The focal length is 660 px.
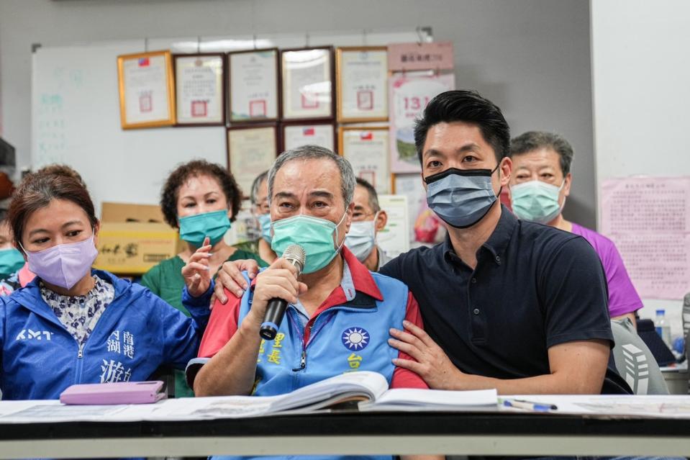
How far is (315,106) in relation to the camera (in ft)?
14.3

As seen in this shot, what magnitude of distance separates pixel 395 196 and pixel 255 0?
175 cm

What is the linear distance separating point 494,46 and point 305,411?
387 centimetres

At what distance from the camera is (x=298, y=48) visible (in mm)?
4422

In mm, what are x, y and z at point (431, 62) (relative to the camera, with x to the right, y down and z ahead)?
(554, -1076, 4262)

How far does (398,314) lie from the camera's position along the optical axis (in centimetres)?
173

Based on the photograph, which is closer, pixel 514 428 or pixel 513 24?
pixel 514 428

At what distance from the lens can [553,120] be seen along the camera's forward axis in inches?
173

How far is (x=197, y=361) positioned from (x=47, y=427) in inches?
23.4

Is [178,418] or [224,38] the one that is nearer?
[178,418]

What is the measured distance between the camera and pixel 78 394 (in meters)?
1.21

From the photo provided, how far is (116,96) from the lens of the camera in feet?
14.9

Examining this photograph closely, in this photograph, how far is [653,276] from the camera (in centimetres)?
326

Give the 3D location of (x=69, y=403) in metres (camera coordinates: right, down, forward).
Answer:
(-0.51, 0.32, 1.22)

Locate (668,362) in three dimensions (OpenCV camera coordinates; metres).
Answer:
(1.36, 0.56, 2.80)

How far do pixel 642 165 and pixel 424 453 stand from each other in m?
2.69

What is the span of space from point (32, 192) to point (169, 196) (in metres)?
1.02

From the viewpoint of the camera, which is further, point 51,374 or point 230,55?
point 230,55

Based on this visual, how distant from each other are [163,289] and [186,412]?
161cm

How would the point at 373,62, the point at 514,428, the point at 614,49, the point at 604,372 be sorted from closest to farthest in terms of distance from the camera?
the point at 514,428 → the point at 604,372 → the point at 614,49 → the point at 373,62

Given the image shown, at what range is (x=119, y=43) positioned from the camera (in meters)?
4.57

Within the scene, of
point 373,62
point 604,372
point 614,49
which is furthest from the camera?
point 373,62

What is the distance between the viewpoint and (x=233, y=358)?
59.4 inches
